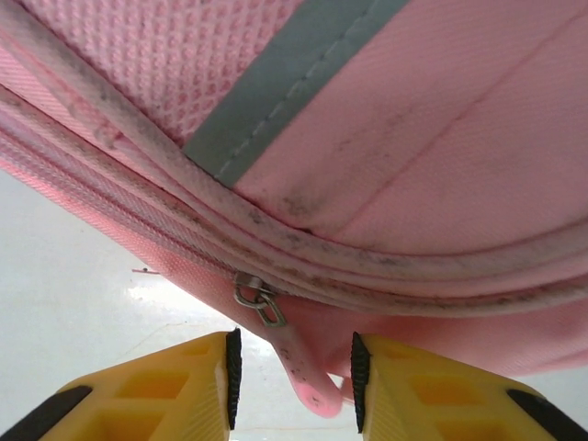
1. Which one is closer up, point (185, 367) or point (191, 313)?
point (185, 367)
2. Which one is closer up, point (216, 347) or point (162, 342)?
point (216, 347)
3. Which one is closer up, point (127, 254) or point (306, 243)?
point (306, 243)
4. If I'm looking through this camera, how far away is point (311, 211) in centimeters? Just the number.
9.3
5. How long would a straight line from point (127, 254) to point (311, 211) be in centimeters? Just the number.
12.4
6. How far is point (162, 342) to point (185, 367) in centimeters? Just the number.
13.0
